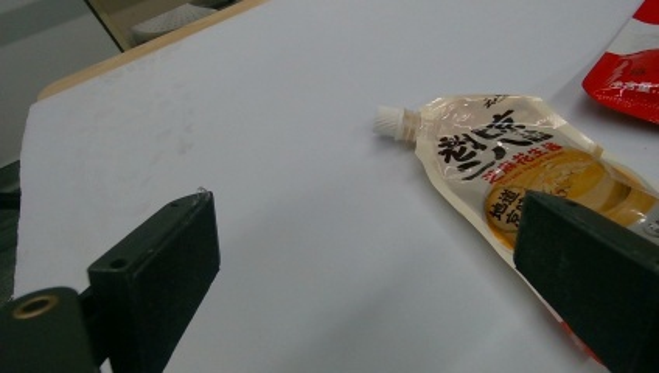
Q: Which of the two, the red packet at (630, 70) or the spot at (132, 129), is further from the camera?
A: the spot at (132, 129)
Q: Farther one, the spot at (87, 112) or the pouch at (504, 163)?
A: the spot at (87, 112)
Q: If I'm looking through this camera, how far away is the spot at (224, 324)?
A: around 162 mm
Q: What distance separates the spot at (122, 216) from the camera?
A: around 218 mm
Q: Compute the norm of the vector from the pouch at (504, 163) to the spot at (282, 269).
A: around 128 mm
Q: Of the two, the spot at (348, 174) and the spot at (282, 269), which is closest to the camera?
A: the spot at (282, 269)
Q: What's the camera's distance to the spot at (263, 154)?
A: around 231 mm
